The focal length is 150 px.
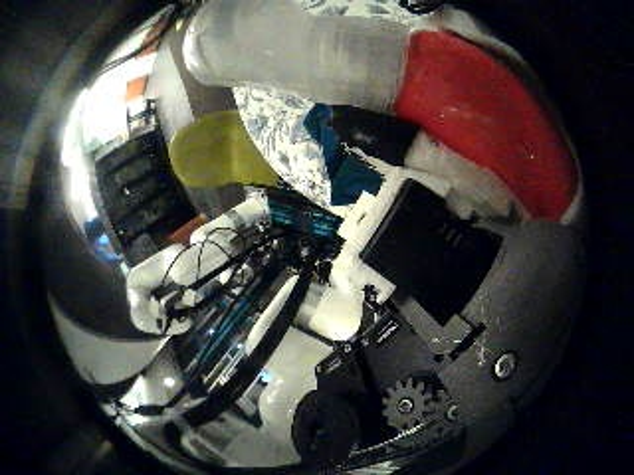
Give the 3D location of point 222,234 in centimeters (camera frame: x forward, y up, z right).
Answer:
(47.0, -0.1, -32.0)

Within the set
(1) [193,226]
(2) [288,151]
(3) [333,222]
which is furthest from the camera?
(1) [193,226]

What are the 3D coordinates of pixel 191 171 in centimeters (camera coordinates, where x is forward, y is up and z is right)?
(69.0, 37.7, -74.3)

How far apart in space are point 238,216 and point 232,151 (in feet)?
2.085

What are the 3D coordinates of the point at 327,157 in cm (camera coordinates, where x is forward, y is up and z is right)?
(27.6, 15.1, 2.4)

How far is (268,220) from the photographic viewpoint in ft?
2.203

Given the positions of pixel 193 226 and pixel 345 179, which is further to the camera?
pixel 193 226

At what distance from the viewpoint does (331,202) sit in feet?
1.012

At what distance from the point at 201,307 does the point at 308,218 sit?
0.452m

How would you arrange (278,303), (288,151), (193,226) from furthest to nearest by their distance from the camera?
(193,226), (288,151), (278,303)

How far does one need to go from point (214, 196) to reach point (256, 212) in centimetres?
219.1

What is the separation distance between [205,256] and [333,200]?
15.34 inches

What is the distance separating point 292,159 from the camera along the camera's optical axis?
0.382 metres

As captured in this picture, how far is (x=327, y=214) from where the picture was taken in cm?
50.5

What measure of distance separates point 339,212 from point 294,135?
238 mm

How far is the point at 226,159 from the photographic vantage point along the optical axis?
842 millimetres

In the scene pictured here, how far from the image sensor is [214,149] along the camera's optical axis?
2.443 feet

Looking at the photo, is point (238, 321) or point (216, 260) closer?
point (216, 260)

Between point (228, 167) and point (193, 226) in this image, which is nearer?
point (228, 167)

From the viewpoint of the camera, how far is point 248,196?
24.70 inches

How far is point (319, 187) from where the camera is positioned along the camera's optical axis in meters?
0.395

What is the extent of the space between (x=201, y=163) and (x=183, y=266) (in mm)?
739

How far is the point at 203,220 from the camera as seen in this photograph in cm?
241.1
